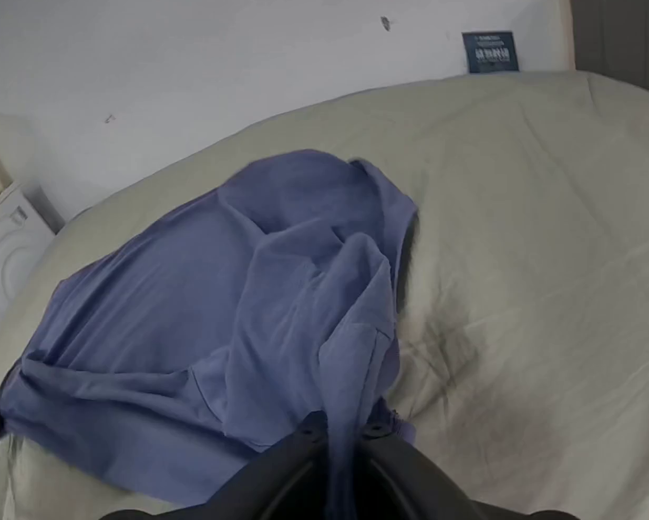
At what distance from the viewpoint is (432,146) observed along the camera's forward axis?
361mm

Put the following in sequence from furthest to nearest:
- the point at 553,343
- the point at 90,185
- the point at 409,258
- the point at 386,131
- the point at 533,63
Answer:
the point at 90,185
the point at 533,63
the point at 386,131
the point at 409,258
the point at 553,343

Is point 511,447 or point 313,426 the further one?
point 511,447

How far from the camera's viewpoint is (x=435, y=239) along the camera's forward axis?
0.781 ft

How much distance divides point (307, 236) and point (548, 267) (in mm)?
192

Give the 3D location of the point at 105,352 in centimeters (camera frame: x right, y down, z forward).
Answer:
(-25.3, 9.8, 27.2)

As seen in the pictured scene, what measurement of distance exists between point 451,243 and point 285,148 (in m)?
0.40

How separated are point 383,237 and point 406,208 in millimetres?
39

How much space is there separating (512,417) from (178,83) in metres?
1.10

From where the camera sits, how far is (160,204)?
1.827ft

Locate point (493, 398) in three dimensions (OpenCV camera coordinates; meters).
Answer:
(0.096, 0.077, 0.139)

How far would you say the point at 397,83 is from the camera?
0.79 metres

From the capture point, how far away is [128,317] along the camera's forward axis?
297 mm

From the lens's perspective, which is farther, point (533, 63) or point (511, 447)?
point (533, 63)

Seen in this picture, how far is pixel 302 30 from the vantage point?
2.298 feet

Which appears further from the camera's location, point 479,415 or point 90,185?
point 90,185

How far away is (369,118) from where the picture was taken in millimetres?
518

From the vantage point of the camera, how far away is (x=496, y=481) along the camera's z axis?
0.11 metres

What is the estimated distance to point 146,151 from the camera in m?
0.94

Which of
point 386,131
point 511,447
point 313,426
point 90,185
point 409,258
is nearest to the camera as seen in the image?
point 313,426

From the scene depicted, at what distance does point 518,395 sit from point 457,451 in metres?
0.05

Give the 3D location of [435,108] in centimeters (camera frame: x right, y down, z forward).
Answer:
(19.4, -27.6, 47.2)

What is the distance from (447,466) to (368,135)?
452 millimetres
